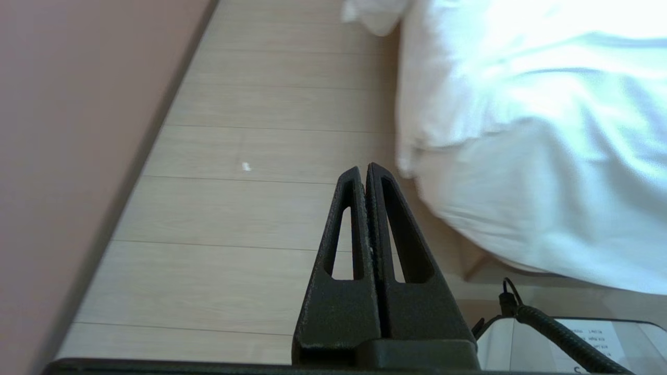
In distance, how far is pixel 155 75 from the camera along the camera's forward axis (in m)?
1.00

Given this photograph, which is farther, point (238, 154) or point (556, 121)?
point (238, 154)

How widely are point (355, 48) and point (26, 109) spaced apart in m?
0.98

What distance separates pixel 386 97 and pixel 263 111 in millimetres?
397

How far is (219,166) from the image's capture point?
95.6cm

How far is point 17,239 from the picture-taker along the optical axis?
2.003 feet

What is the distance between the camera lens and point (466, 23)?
389 mm

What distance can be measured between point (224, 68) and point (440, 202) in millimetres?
1002

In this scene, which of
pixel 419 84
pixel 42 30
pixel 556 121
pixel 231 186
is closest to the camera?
pixel 556 121

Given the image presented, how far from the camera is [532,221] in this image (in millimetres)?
422

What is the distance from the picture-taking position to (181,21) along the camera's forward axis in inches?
44.84

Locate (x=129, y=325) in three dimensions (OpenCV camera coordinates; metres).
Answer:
(-0.446, 0.289, 0.729)

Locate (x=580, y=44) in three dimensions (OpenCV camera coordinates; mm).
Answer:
(244, -147, 337)

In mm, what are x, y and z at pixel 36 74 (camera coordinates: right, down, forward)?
(-564, -222, 636)

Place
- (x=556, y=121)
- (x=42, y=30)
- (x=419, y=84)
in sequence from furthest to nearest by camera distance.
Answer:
(x=42, y=30), (x=419, y=84), (x=556, y=121)

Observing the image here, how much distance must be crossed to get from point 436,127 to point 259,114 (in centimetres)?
79.4

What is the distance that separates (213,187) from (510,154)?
762 millimetres

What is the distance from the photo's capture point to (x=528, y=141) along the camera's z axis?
13.75 inches

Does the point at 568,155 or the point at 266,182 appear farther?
the point at 266,182

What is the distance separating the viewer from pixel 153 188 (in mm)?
920

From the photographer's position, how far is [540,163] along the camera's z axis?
0.36 meters

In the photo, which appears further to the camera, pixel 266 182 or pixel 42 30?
pixel 266 182

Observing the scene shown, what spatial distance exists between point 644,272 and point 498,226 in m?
0.22
